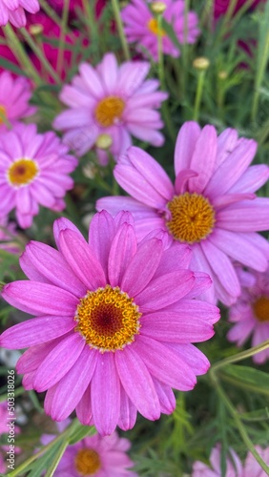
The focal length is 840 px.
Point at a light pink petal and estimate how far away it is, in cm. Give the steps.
Pixel: (105, 394)
Endpoints: (105, 435), (106, 353)
Size in the image = sqrt((106 - 105)^2 + (435 - 353)^2) = 82 px
True size: about 2.1 cm
Depth = focal length * true size / size in the image = 840 * 2.1 / 82 = 21.5 cm
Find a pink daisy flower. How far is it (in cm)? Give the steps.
Pixel: (111, 107)
Endpoints: (53, 124), (166, 93)
Size in the image = sqrt((166 - 53)^2 + (124 - 93)^2) = 117 px
True size: about 4.3 cm
Depth = focal length * true size / size in the image = 840 * 4.3 / 117 = 30.9 cm
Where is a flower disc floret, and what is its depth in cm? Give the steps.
Pixel: (108, 319)
Endpoints: (83, 298), (133, 341)
Size in the image = sqrt((133 - 83)^2 + (341 - 298)^2) = 66 px
True size: about 1.8 cm
Depth = focal length * true size / size in the image = 840 * 1.8 / 66 = 22.9 cm
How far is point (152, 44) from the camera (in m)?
0.333
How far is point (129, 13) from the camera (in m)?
0.337
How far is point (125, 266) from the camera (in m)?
0.219
